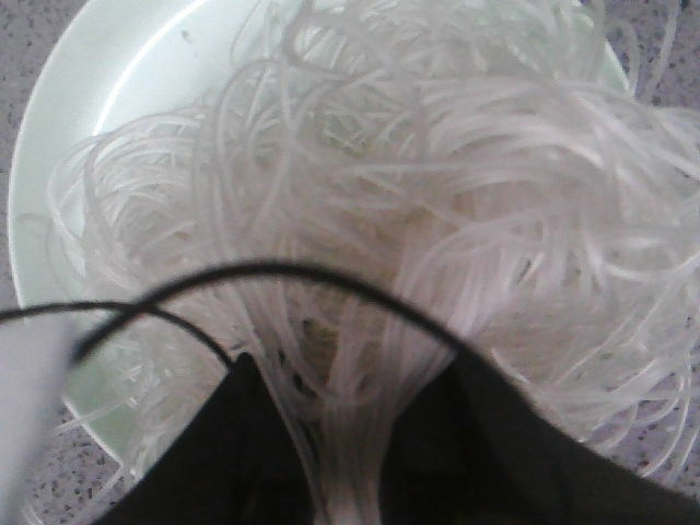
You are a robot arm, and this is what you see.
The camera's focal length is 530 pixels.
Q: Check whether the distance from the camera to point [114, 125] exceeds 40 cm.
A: no
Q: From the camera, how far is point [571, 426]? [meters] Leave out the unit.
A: 0.134
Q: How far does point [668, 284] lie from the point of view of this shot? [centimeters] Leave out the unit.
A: 12.9
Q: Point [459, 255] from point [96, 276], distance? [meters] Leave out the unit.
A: 0.104
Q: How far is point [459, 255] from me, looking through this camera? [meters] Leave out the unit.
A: 0.114
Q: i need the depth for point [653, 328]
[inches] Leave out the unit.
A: 5.2
